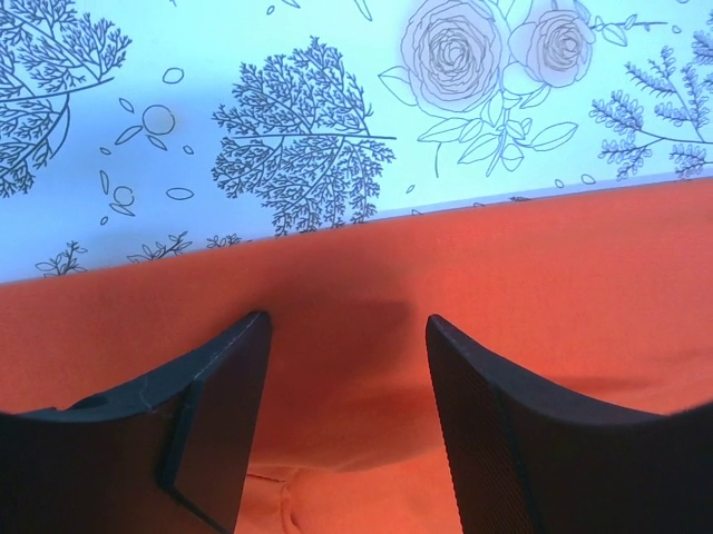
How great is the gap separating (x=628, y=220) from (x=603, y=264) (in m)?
0.021

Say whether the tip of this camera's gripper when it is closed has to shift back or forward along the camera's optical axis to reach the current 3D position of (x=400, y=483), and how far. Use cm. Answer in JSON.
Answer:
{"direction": "forward", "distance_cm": 3.0}

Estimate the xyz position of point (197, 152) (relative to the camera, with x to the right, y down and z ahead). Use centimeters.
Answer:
(-4.7, -3.7, 13.6)

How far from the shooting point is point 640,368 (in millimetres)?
191

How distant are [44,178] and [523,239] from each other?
0.163 meters

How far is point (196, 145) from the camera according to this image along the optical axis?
13.5cm

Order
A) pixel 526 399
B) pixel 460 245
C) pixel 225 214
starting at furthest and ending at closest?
1. pixel 460 245
2. pixel 225 214
3. pixel 526 399

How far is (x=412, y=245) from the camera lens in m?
0.159

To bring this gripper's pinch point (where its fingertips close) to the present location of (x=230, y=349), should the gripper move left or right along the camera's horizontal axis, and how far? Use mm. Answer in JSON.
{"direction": "left", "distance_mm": 28}

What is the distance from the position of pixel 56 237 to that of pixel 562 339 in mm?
189

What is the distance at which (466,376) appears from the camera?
9.9 centimetres

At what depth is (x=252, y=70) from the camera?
13.4 centimetres

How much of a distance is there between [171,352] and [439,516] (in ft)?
0.440

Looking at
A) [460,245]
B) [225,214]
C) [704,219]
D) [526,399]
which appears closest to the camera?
[526,399]

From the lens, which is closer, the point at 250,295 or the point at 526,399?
the point at 526,399

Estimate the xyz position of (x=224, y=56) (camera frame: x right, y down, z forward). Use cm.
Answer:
(-3.7, -6.5, 13.1)

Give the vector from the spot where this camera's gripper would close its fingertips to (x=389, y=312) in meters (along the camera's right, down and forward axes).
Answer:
(0.017, -0.003, 0.013)

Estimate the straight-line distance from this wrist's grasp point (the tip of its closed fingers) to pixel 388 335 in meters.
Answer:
0.023

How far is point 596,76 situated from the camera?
160 mm

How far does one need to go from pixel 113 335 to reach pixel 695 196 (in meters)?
0.234

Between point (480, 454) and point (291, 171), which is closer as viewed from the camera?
point (480, 454)

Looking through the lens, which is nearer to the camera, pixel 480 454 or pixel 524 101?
pixel 480 454

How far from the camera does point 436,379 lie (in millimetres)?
131

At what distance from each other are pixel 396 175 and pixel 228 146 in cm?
5.6

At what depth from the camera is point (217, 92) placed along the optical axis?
0.437 feet

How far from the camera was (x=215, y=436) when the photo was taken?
3.77 inches

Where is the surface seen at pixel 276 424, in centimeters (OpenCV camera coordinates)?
(-2.6, 5.6, 15.8)
